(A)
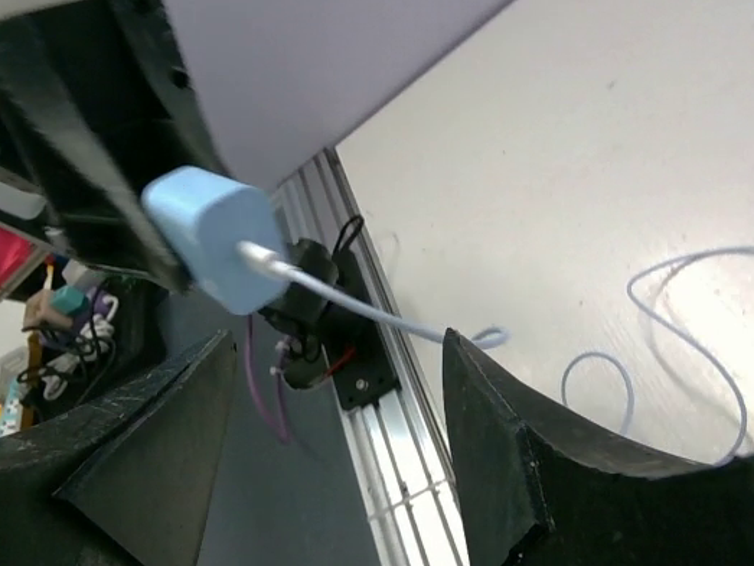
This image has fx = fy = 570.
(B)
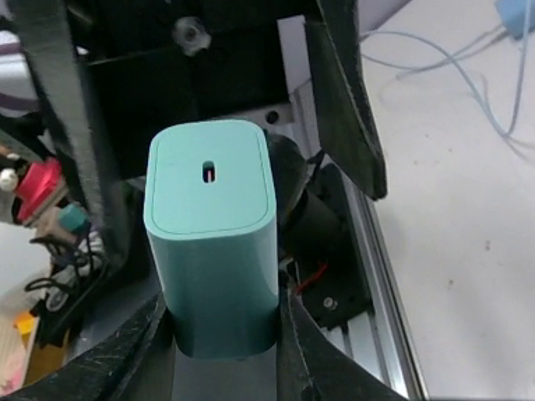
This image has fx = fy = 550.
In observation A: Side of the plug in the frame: left.
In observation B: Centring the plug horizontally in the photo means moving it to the left.
